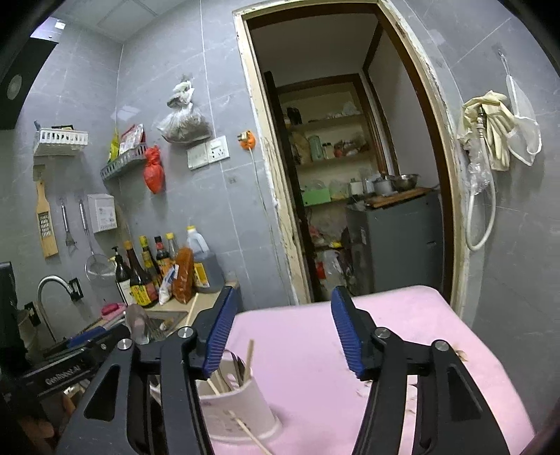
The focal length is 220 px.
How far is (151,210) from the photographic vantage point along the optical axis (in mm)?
827

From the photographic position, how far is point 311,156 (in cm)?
192.1

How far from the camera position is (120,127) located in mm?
769

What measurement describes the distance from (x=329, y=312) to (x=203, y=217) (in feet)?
1.911

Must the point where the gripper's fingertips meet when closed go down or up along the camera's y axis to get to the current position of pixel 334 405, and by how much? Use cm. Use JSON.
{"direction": "down", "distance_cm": 20.9}

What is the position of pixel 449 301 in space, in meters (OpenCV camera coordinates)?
(0.806, 0.313, 0.759)

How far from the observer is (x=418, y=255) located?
1052 mm

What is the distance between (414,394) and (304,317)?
29.5 cm

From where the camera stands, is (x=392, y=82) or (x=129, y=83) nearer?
(x=129, y=83)

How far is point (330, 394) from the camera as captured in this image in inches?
10.13

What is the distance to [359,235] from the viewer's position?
1.259 metres

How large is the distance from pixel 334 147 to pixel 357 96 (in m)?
0.594

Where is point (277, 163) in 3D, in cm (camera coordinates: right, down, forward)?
(-1.3, -26.0, 73.6)

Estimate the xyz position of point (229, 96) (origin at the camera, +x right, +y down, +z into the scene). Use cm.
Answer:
(-19.6, -53.2, 67.6)

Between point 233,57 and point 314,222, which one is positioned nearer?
point 233,57

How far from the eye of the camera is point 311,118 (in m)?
1.888

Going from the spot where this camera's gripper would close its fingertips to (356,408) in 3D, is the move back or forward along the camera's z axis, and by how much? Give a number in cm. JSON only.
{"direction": "forward", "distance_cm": 8.6}

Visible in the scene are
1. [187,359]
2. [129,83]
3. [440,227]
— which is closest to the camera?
[187,359]

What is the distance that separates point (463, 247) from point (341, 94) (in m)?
1.883

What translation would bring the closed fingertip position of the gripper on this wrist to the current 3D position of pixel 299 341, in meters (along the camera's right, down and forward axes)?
(0.035, 0.174, 0.268)

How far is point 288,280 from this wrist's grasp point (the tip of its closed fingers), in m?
0.680

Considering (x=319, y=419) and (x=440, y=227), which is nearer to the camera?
(x=319, y=419)

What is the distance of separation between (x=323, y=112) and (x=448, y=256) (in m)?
1.747

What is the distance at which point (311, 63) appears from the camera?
159.2cm

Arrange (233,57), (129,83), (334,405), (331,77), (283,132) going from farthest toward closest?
(331,77) → (283,132) → (129,83) → (233,57) → (334,405)

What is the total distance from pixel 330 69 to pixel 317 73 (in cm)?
14.0

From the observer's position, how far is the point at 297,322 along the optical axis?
1.457ft
